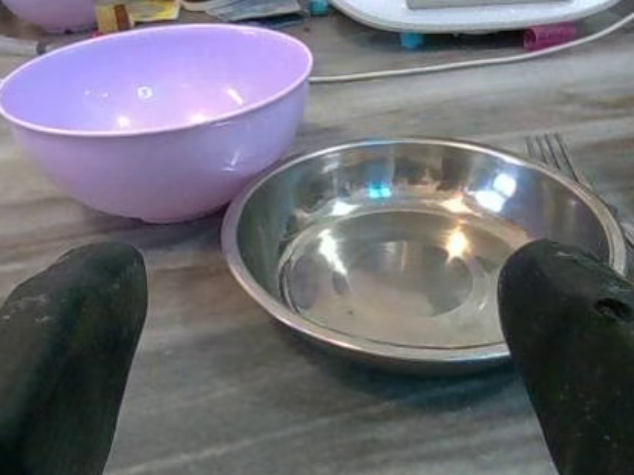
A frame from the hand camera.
Distance from camera to the surface at [489, 72] minus distance to the surface at [35, 97]: what is it? Round it.
Answer:
15 cm.
Is the steel bowl at [424, 244] less than 54 cm out from the lens?
Answer:
Yes.
Camera-to-surface at [196, 34] range? Round it.
Answer:
32 cm.
Depth check: which is nearer the camera, the surface at [405, 11] or the surface at [463, 302]?
Answer:
The surface at [463, 302].
Depth reading at the surface at [193, 359]? Round it.
Answer:
21 cm.
How much is the distance from the surface at [198, 336] to the surface at [405, 11]? Round it.
Answer:
32 cm.
